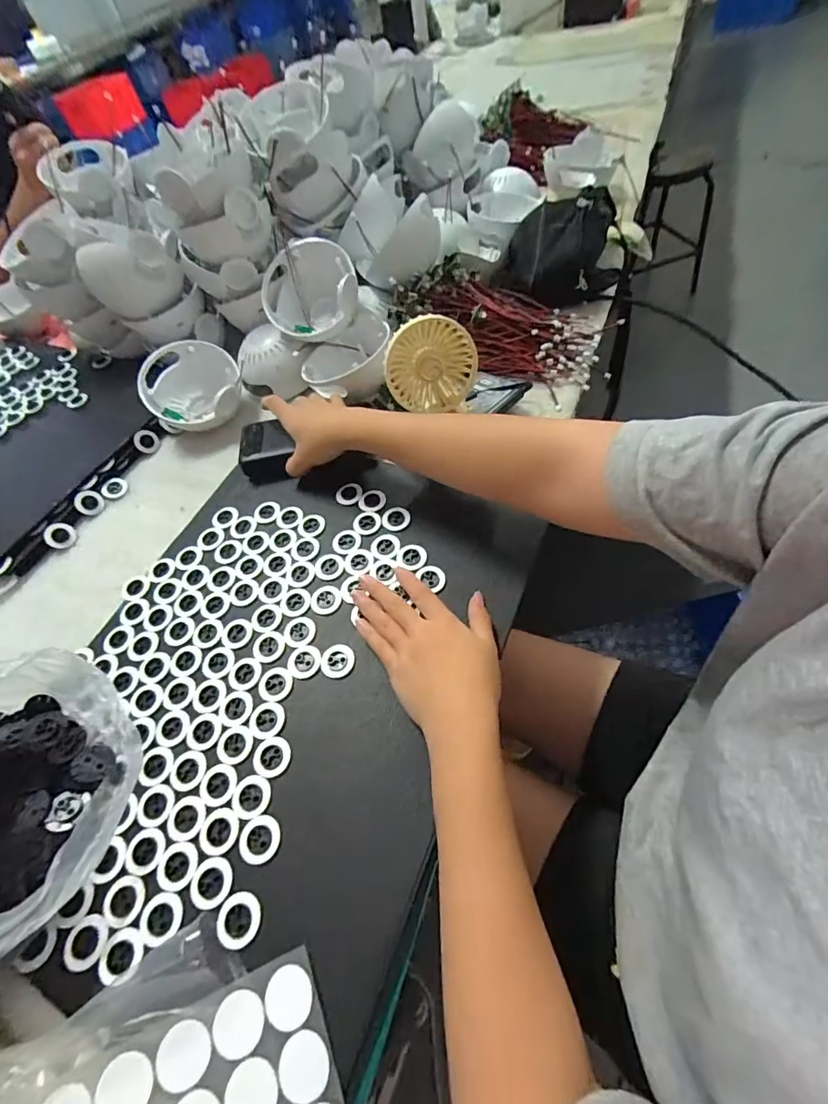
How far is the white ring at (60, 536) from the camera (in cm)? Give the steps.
Edges: (42, 536), (77, 536)
Physical span ≈ 3.9 cm
Apparent span = 77 − 42 = 35 px
Focal length ≈ 470 px
Depth = focal length × physical span ÷ apparent span = 470 × 3.9 ÷ 35 = 52.4 cm
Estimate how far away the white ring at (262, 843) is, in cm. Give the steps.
Edges: (260, 815), (260, 865)
Physical span ≈ 3.5 cm
Apparent span = 865 − 815 = 50 px
Depth = focal length × physical span ÷ apparent span = 470 × 3.5 ÷ 50 = 32.9 cm
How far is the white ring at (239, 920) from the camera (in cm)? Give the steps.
Edges: (239, 891), (239, 950)
Physical span ≈ 3.8 cm
Apparent span = 950 − 891 = 59 px
Depth = focal length × physical span ÷ apparent span = 470 × 3.8 ÷ 59 = 30.3 cm
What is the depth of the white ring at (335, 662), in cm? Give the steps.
Edges: (337, 644), (337, 679)
Physical span ≈ 3.0 cm
Apparent span = 679 − 644 = 35 px
Depth = focal length × physical span ÷ apparent span = 470 × 3.0 ÷ 35 = 40.3 cm
